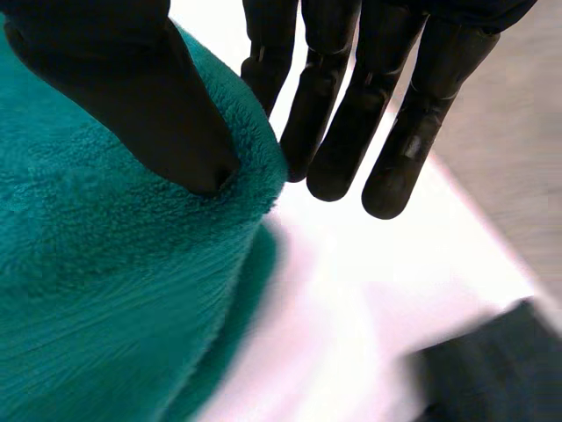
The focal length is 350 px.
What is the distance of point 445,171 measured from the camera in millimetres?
577

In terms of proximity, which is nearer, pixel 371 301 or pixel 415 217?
pixel 371 301

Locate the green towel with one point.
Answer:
[115,290]

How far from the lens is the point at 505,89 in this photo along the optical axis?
499mm

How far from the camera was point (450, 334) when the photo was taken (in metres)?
0.354

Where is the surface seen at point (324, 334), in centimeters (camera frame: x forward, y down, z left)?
(27.2, 9.9, -3.7)

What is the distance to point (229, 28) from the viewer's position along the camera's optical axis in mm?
446

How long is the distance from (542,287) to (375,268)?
378 mm

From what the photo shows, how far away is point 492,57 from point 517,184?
0.192 m

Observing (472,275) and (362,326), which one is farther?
(472,275)

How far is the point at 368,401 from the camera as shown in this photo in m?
0.261

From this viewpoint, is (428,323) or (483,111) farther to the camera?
(483,111)

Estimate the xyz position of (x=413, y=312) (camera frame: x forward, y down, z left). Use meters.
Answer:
(0.341, 0.103, -0.134)

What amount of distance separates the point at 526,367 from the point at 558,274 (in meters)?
0.342

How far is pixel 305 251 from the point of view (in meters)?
0.307

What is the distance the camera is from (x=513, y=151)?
0.516 meters

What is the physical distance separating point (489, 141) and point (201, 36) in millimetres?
448

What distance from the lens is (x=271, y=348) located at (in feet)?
0.796
